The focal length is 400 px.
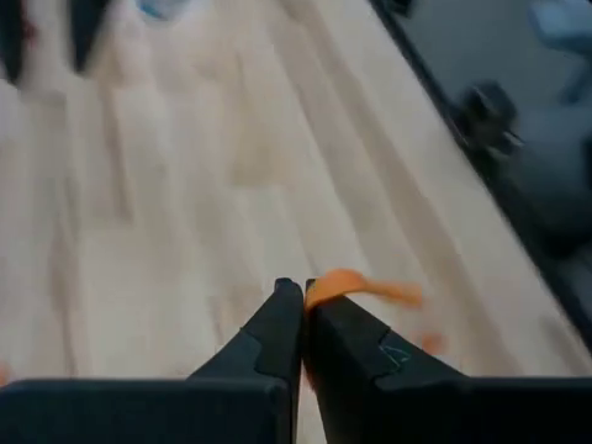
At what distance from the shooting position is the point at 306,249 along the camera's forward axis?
1.088 feet

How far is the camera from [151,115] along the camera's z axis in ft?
1.23

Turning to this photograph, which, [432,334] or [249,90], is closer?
[432,334]

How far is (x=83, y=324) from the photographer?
277 millimetres

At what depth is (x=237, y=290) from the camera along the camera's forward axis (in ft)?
1.01

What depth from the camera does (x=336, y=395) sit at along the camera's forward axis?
75 millimetres

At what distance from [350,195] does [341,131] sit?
7.3cm

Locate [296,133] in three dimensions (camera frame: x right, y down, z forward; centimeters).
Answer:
(0.0, -8.5, 38.8)

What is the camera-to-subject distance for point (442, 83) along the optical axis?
0.44 metres

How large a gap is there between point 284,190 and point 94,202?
16.2cm

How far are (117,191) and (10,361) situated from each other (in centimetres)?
14.9

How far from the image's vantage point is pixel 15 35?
0.701 feet

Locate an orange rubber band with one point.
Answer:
(357, 290)

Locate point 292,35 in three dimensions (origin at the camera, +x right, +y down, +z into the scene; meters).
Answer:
(-0.004, -0.212, 0.454)

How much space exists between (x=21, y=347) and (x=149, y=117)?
222 millimetres

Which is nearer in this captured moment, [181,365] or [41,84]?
[181,365]

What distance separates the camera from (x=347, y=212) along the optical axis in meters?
0.35

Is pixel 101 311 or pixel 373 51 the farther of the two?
pixel 373 51
